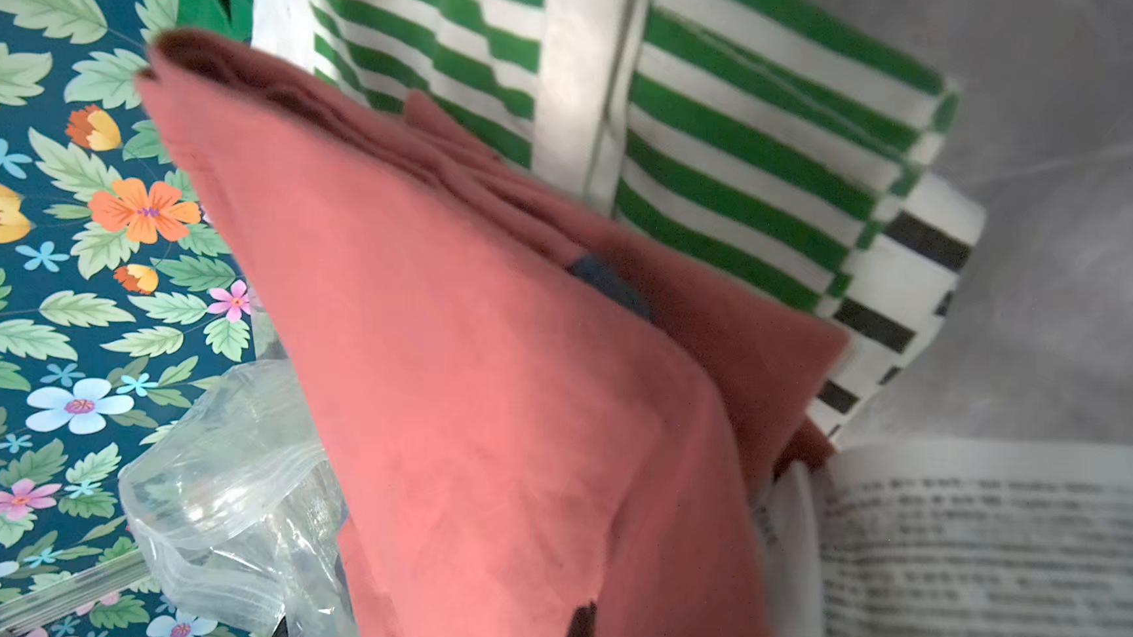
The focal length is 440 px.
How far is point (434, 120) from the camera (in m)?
0.096
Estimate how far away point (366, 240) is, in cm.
9.5
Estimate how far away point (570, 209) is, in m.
0.086
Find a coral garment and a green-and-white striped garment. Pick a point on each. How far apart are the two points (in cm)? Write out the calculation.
Coral garment: at (410, 237), depth: about 8.9 cm
Green-and-white striped garment: at (787, 122), depth: about 7.1 cm
Offset in the image plane: about 6.9 cm
Depth offset = 8.9 - 7.1 = 1.8 cm
Total distance = sqrt(offset in the image plane^2 + depth offset^2) = sqrt(6.9^2 + 1.8^2) = 7.1 cm
